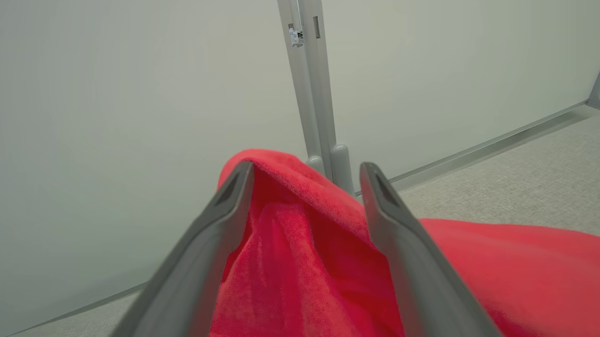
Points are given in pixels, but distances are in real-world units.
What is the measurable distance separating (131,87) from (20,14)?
127 mm

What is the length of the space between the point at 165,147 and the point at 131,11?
6.92 inches

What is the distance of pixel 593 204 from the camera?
8.68 inches

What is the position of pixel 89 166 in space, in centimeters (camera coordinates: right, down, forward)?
(-29.0, -0.2, 36.4)

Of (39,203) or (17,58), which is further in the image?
(39,203)

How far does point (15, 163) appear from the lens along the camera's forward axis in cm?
33.5

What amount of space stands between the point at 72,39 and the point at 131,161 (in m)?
0.166

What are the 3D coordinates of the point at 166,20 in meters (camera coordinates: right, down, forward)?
(-0.157, -0.174, 0.306)

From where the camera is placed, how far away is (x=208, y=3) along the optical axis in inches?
12.35

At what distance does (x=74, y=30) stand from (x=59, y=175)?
0.198m

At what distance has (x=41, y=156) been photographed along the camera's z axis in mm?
338

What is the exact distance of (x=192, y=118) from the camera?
14.95 inches

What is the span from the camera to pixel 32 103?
0.305m

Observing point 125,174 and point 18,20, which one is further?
point 125,174

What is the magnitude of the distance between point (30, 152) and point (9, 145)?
0.079ft

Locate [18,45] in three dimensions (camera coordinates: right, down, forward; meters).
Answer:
(-0.311, -0.136, 0.275)

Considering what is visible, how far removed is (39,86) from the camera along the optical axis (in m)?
0.298

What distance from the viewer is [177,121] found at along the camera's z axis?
1.223 feet

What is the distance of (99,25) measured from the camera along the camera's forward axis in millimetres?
286

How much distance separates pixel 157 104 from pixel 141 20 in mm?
101
